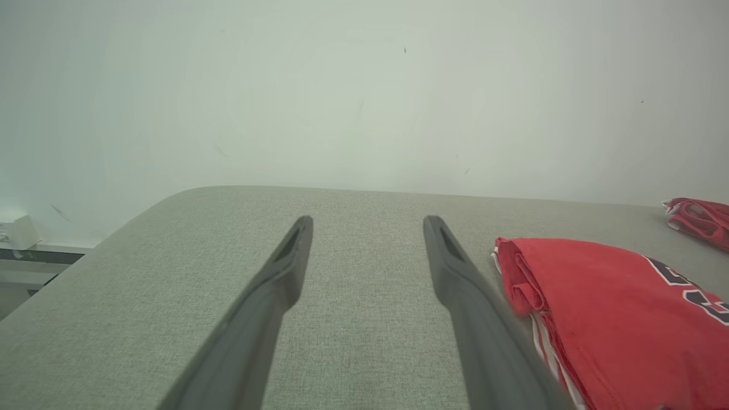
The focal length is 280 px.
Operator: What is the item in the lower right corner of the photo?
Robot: It is a folded red garment with black and white markings.
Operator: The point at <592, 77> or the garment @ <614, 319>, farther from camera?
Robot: the point at <592, 77>
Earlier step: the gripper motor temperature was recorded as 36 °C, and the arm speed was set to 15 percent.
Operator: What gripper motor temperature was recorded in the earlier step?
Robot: The recorded gripper motor temperature was 36 °C.
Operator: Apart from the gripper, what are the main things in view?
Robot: Red folded fabric items, a grey-green surface and a pale wall.
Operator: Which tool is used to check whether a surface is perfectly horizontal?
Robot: A spirit level.
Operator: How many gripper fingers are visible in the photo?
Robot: Two fingers.
